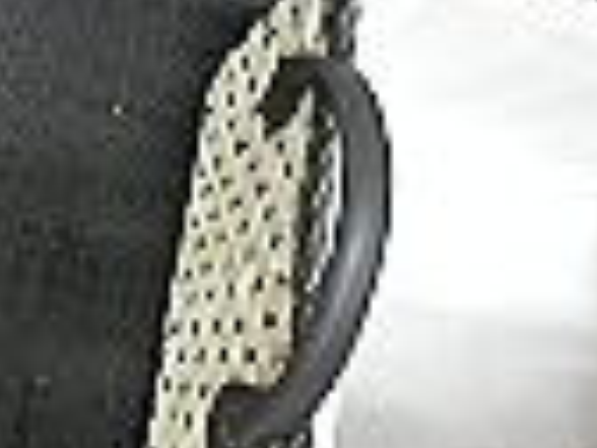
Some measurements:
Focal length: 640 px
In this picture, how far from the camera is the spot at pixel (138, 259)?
Roughly 35.6 cm.
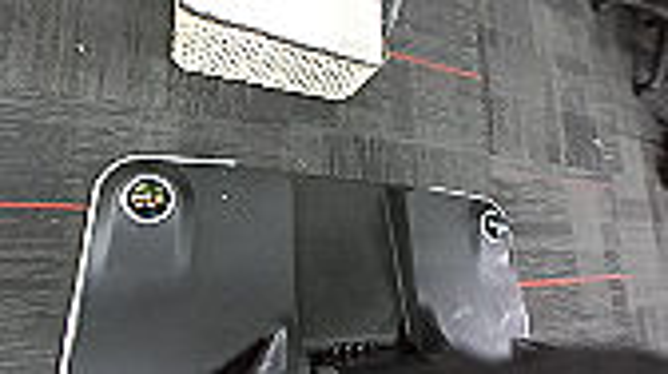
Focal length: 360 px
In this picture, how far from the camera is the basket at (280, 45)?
Roughly 64.2 cm.
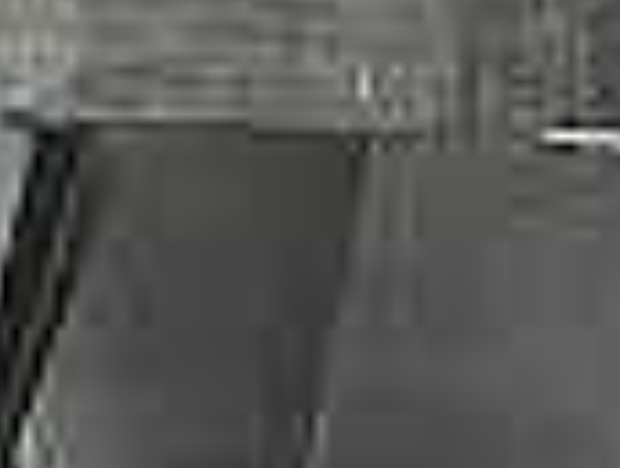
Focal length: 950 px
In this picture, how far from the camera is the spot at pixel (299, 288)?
Roughly 48.5 cm.
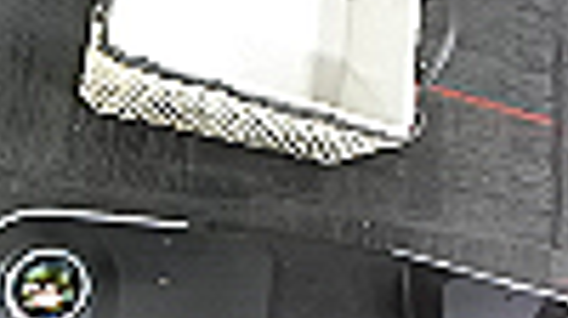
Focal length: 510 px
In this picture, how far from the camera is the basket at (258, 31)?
Roughly 74.6 cm.
